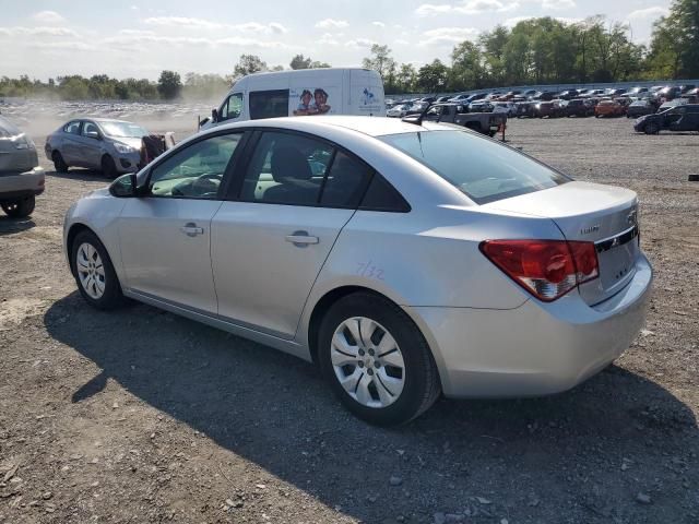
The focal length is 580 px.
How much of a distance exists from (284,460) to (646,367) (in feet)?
7.98

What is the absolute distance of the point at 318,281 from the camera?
3.23 m

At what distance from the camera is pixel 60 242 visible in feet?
25.1

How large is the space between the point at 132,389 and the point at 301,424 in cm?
120

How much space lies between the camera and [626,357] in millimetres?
3945

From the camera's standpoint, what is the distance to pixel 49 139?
16125mm

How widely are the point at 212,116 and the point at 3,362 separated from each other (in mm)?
12203

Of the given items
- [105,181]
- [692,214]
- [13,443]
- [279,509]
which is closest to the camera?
[279,509]

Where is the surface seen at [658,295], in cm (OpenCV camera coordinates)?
(269, 29, 509)

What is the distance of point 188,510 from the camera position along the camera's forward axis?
2623 mm

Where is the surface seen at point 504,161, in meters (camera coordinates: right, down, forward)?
(0.96, -0.63, 3.64)

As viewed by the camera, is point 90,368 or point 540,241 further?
point 90,368

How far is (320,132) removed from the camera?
3.52 meters

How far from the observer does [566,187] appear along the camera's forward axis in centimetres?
345

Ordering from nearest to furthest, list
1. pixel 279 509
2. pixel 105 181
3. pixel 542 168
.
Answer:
1. pixel 279 509
2. pixel 542 168
3. pixel 105 181

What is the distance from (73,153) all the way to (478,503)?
51.1 feet

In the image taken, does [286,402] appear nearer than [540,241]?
No

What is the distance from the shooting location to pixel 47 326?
4766 mm

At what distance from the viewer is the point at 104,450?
10.1 ft

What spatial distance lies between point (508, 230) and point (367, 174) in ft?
2.88

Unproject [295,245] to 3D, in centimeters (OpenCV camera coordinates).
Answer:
(-31, -10, 333)

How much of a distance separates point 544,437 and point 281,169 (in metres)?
2.18
